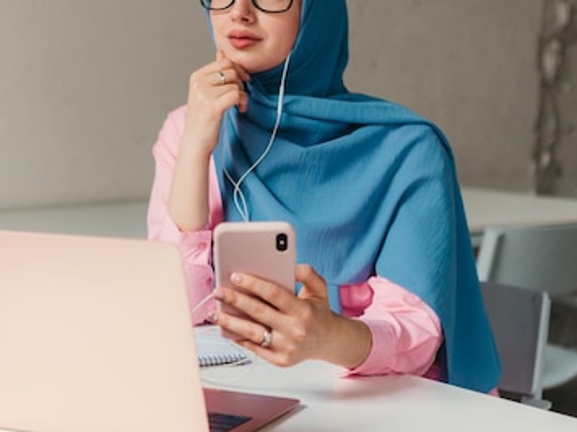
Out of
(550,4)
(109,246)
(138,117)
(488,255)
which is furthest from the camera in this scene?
(550,4)

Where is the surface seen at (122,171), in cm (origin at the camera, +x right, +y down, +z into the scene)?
(-44, -12, 291)

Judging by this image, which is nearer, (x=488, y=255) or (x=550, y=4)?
(x=488, y=255)

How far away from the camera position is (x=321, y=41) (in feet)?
4.98

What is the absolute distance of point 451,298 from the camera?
4.66 ft

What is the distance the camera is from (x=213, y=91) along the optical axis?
1.46 meters

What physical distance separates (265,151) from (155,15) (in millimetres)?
1498

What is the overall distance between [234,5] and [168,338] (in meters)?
0.64

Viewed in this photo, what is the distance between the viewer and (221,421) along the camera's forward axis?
1.06 m

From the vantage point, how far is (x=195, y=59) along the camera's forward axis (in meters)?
3.01

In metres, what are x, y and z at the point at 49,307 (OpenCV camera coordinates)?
(-0.21, 0.08, 0.97)

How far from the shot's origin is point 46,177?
2.76m

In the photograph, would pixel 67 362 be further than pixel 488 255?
No

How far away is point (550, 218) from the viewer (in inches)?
107

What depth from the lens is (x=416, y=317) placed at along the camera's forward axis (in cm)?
137

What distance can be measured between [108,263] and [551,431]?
473 millimetres

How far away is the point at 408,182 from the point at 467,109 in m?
2.28

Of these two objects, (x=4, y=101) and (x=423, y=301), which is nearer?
(x=423, y=301)

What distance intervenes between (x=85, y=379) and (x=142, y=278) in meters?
0.13

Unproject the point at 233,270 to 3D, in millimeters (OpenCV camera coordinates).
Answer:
(-54, 53, 1070)

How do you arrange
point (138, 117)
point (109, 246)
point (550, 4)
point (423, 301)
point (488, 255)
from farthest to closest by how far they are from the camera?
point (550, 4)
point (138, 117)
point (488, 255)
point (423, 301)
point (109, 246)

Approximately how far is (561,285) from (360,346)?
145 centimetres

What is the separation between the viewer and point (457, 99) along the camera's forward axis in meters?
3.64
